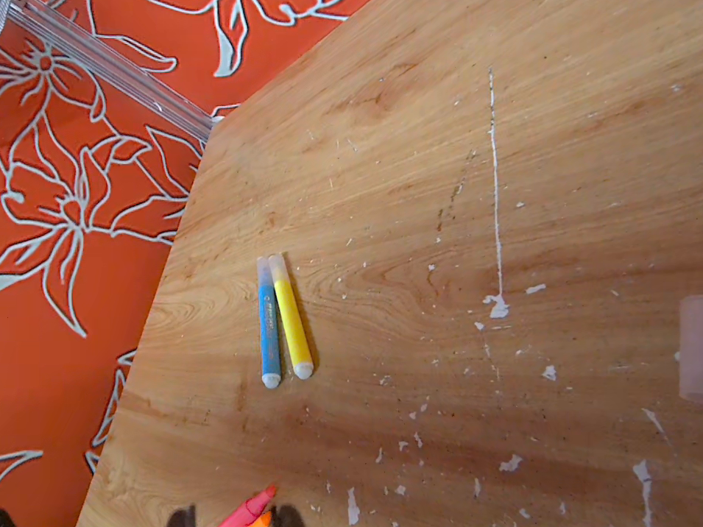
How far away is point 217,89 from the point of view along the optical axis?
78.7 centimetres

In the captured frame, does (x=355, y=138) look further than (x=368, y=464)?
Yes

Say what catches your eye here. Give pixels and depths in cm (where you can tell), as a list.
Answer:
- blue pen [268, 324]: 43.8 cm
- pink pen [244, 511]

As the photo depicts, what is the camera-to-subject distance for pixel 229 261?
571 mm

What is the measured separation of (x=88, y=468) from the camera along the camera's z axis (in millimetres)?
657

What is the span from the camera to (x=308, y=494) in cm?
34.0

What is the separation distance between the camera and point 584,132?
1.012ft

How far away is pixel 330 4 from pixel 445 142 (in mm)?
336

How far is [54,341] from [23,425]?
0.114 m

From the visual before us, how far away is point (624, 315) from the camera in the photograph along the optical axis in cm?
25.5

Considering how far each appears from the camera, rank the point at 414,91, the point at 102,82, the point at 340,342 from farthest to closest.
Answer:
the point at 102,82 → the point at 414,91 → the point at 340,342

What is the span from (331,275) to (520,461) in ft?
0.664

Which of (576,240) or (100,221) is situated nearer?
(576,240)

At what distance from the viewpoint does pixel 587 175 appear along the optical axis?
297 millimetres

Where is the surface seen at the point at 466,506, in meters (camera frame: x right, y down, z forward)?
(0.052, 0.112, 0.267)

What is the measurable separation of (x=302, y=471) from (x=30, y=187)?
0.584 metres

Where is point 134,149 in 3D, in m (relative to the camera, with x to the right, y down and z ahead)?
(-0.370, -0.181, 0.776)

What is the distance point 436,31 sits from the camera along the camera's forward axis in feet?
1.479
